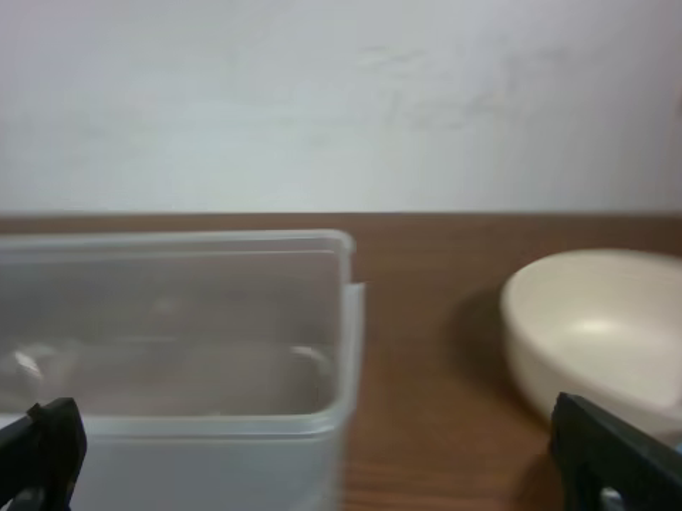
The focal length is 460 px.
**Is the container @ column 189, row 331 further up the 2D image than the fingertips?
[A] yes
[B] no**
[A]

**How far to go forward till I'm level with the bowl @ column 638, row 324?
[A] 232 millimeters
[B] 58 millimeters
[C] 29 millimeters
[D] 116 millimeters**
[A]

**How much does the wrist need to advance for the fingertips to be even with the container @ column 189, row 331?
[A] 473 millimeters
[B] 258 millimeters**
[B]

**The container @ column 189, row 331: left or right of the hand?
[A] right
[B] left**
[B]

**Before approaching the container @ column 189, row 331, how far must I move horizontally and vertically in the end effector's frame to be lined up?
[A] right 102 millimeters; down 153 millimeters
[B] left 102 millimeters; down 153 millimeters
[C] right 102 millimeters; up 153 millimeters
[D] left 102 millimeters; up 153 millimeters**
[B]

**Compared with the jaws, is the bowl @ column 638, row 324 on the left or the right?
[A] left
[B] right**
[B]

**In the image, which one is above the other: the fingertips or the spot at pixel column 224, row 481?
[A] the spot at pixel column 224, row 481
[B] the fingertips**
[B]

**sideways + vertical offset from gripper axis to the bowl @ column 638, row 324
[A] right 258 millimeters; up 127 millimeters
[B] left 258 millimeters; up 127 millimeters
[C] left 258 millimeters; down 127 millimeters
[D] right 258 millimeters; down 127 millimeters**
[D]

